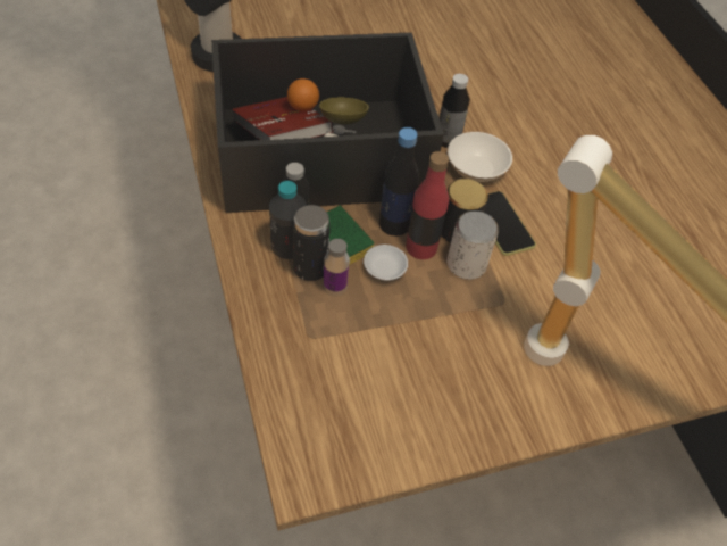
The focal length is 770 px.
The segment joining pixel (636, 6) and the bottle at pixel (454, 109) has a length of 0.77m.
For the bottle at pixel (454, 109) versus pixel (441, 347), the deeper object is the bottle at pixel (454, 109).
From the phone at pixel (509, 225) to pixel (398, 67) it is 0.42m.
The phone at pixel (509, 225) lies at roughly 1.47m from the camera.
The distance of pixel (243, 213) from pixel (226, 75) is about 0.31m.
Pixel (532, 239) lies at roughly 1.45m from the camera.
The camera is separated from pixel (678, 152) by 1.64m.
